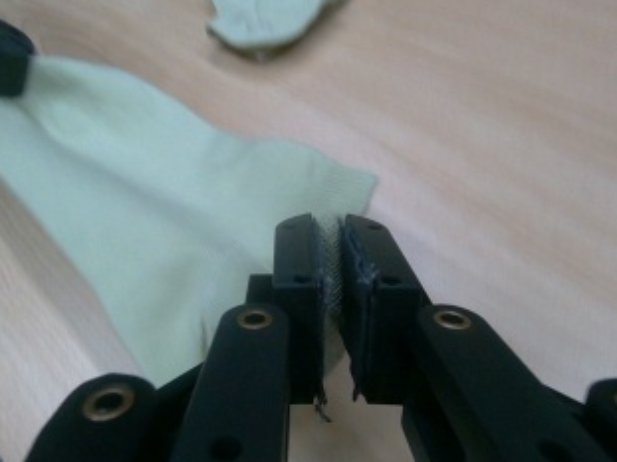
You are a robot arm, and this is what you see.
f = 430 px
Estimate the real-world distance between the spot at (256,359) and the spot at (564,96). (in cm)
20.5 centimetres

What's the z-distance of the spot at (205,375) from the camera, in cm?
5.7 centimetres

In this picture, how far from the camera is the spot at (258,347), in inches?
2.5 inches

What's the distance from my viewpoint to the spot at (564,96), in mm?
203 millimetres

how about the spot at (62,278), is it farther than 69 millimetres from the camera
Yes

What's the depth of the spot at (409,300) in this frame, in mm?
74 millimetres

